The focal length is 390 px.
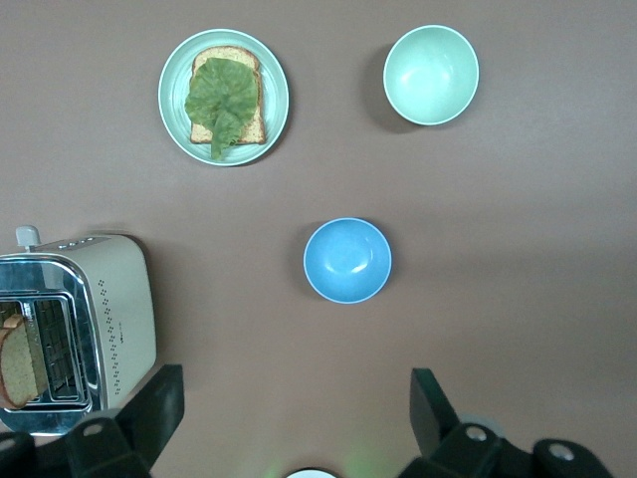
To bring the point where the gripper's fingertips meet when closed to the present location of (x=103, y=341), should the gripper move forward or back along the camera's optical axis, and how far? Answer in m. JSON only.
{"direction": "forward", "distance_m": 0.342}

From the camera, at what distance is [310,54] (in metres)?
0.594

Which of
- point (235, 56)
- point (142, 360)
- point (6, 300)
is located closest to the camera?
point (6, 300)

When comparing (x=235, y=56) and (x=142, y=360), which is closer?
(x=235, y=56)

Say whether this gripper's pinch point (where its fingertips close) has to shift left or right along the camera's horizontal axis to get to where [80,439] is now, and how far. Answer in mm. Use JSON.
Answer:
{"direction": "left", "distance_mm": 53}

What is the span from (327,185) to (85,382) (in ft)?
1.464

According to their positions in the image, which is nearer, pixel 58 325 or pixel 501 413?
pixel 58 325

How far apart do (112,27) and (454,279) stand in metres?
0.678

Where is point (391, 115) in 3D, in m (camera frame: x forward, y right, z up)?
(0.608, 0.111, 0.203)

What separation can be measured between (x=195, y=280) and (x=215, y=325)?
86 millimetres

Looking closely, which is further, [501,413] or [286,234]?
[501,413]

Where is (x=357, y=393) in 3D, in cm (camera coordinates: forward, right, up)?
(69.0, 6.5, -27.0)

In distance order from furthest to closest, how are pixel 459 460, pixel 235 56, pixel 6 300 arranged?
pixel 235 56, pixel 6 300, pixel 459 460

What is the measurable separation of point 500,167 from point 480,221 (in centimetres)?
9.1

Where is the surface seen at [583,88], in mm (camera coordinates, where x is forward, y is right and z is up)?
(596, 409, 242)

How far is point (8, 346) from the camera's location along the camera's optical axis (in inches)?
18.64

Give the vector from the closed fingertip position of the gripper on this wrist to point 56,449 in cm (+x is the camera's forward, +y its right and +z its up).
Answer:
(-6.0, -6.2, 0.6)

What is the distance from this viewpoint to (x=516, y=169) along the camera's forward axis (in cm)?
61.9

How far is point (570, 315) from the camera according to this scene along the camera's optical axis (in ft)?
2.161

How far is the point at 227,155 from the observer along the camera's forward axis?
0.614 meters

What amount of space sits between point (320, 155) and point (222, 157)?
157 millimetres

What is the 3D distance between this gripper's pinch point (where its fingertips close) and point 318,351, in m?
0.530

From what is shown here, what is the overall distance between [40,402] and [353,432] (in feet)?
1.622

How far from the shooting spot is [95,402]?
0.512 meters

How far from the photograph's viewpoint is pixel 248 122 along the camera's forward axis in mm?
587

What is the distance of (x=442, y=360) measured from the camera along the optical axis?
677 millimetres

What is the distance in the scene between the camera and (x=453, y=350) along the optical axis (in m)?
0.673
